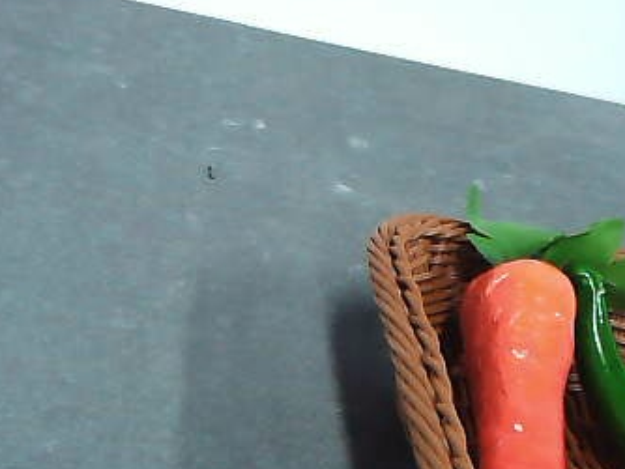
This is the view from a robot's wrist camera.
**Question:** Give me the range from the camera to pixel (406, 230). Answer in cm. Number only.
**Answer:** 32.8

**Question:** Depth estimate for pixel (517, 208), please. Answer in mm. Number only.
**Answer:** 538

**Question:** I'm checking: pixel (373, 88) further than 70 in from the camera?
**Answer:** Nope

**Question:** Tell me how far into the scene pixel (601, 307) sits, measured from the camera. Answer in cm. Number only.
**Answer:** 32.6

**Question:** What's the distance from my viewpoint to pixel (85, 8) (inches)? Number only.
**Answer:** 26.3

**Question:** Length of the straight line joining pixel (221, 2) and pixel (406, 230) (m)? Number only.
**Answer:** 0.452

